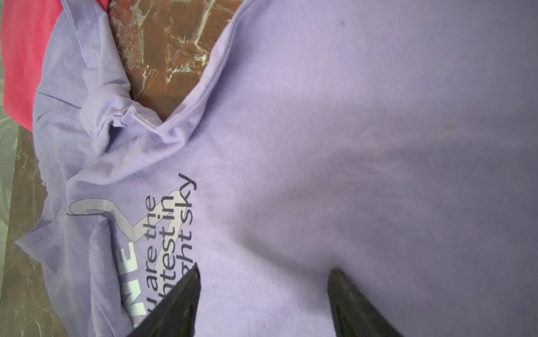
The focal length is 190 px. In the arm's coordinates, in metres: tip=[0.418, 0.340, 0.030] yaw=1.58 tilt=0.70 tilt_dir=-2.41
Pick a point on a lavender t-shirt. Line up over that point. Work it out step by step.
Lavender t-shirt: pixel (346, 148)
Spot straight below the gripper: (274, 264)
Offset right in the image ≈ 0.040 m
Offset up in the image ≈ 0.060 m
Image right, in the arm's axes = (cos(yaw), sin(yaw)) = (cos(1.58), sin(1.58)) = (-0.009, 1.000)
Image up, in the arm's axes = (-sin(yaw), cos(yaw)) = (-1.000, -0.009)
Move = offset right × image right + offset up × image up = 0.040 × (-0.009, 1.000) + 0.060 × (-1.000, -0.009) = (-0.060, 0.039) m
Target = tip + move = (0.418, 0.340) + (-0.060, 0.039) = (0.358, 0.379) m
Length of the move = √((-0.060)² + 0.039²) = 0.072 m
Lined up already (within 0.02 m)? 0.072 ≥ 0.02, so no
